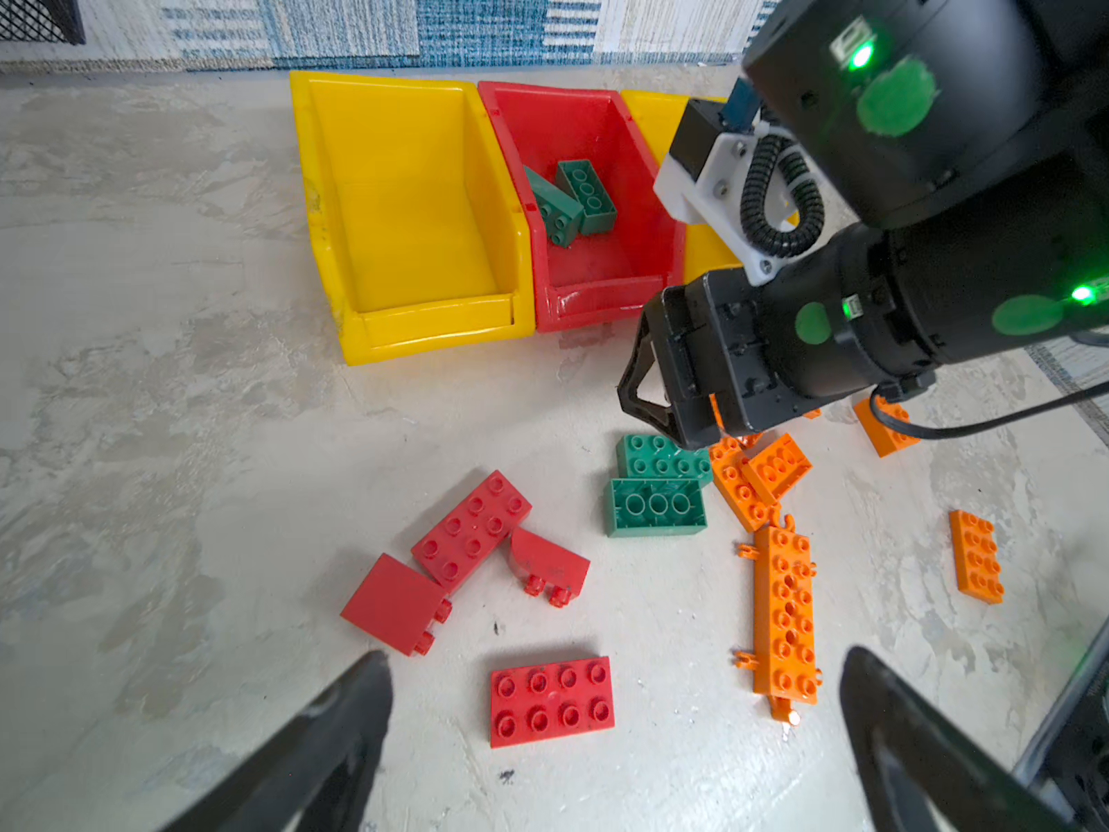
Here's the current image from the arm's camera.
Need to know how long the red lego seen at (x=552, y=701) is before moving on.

6.3 cm

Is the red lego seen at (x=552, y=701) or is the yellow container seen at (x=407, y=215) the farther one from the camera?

the yellow container

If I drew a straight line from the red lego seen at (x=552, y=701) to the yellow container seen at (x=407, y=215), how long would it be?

33.8 cm

